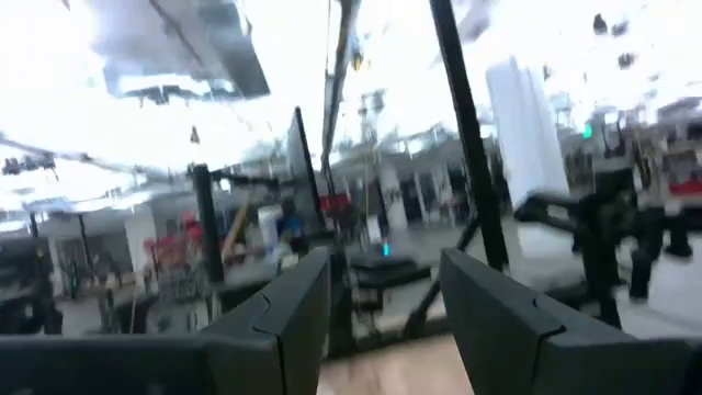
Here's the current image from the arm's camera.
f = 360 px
### For this photo, is pixel (x=144, y=87) or pixel (x=543, y=329) closer to the camera?
pixel (x=543, y=329)

### What's the camera depth reading for pixel (x=563, y=77)? [centimeters] Just the number.
288

### Compute the depth of pixel (x=206, y=25) in camera coordinates. [centimeters] Just the number.
272

### How far off is pixel (x=90, y=18) from whoever took this picture? [centimeters] Just the number.
252

### what is distance of pixel (x=484, y=79) to the camera
[centimeters] Just the number.
285

### Find the depth of pixel (x=623, y=34). [centimeters] Just the number.
286

